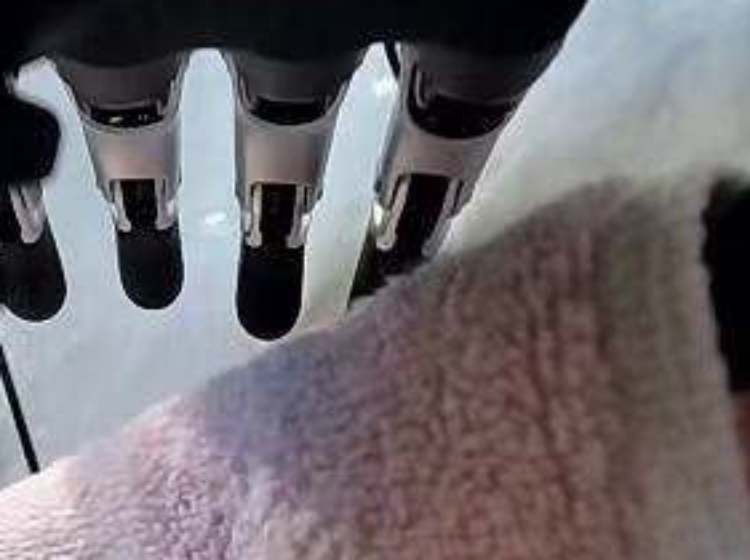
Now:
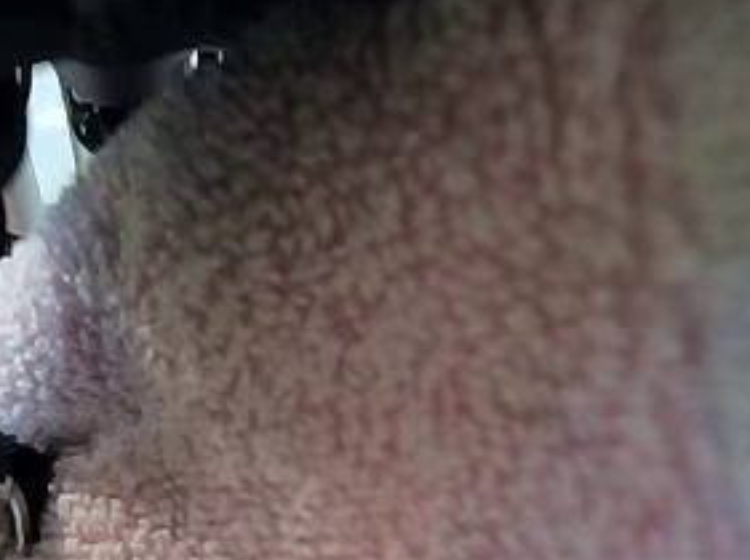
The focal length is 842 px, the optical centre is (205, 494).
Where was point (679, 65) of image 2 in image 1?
moved
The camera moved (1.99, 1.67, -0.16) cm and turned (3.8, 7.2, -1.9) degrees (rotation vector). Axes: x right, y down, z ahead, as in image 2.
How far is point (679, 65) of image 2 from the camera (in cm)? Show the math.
Same point in image 1: it moved, so can't triangulate
Depth by eye ≈ 6.5 cm
